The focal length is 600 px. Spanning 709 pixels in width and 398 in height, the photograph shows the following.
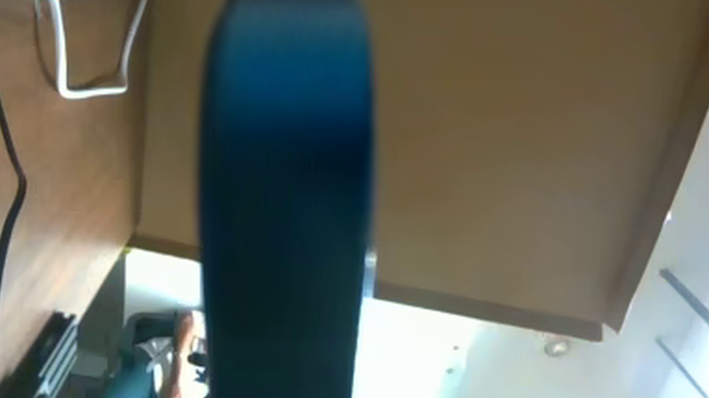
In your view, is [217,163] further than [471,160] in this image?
No

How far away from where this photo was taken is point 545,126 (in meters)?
0.866

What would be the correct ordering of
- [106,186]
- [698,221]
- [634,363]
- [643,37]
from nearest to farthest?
[106,186]
[643,37]
[698,221]
[634,363]

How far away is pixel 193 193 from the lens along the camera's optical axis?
0.928m

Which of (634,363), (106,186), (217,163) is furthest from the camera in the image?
(634,363)

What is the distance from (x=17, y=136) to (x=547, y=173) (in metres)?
0.697

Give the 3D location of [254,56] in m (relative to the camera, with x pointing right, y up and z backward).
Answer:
(-0.009, 0.013, -0.052)

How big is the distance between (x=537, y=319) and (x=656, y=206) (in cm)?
24.3

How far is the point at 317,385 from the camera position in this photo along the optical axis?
0.193ft

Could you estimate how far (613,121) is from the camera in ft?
2.832

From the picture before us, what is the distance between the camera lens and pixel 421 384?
2996mm

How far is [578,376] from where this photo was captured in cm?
297.2

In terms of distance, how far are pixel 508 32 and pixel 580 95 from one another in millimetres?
135

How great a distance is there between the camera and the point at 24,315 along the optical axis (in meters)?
0.532

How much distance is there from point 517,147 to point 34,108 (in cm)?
63.7

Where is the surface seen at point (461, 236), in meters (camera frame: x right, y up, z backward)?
(0.160, -0.056, -0.937)

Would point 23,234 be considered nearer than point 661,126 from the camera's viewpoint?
Yes

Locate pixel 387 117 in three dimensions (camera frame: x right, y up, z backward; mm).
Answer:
(45, 116, -864)

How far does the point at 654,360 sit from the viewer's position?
115.04 inches

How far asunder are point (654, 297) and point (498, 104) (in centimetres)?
230.7

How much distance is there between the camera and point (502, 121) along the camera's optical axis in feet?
2.832

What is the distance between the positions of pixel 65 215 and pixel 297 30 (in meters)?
0.622

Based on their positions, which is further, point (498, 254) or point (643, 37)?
point (498, 254)
